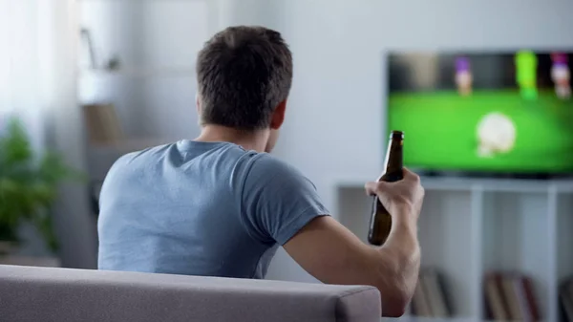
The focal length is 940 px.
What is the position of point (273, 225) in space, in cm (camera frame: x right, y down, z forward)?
(-2, 9, 138)

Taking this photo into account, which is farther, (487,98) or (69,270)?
(487,98)

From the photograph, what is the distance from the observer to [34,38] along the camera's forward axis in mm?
4484

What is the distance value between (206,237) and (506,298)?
11.0ft

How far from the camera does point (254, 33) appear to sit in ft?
5.56

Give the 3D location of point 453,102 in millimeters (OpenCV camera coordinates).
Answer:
(814, -285, 4590)

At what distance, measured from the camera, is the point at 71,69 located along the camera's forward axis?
15.1 ft

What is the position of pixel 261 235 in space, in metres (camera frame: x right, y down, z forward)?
(-0.04, 0.11, 1.43)

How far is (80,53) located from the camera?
191 inches

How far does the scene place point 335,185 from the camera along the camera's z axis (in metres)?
4.61

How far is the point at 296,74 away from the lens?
16.5 ft

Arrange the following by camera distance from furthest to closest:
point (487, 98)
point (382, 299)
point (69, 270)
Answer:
point (487, 98) → point (382, 299) → point (69, 270)

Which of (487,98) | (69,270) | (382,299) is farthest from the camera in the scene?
(487,98)

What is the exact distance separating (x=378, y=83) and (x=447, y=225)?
0.82 meters

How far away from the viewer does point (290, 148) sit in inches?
199

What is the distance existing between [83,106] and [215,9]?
2.79ft

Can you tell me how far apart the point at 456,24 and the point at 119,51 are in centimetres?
177

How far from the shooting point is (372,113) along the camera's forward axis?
4.93 m

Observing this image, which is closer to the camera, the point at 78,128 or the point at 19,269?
the point at 19,269

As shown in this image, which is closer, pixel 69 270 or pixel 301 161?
pixel 69 270

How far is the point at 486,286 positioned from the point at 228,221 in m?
3.31

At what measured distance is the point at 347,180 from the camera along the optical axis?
4562 mm

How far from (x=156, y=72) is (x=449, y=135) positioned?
155 centimetres
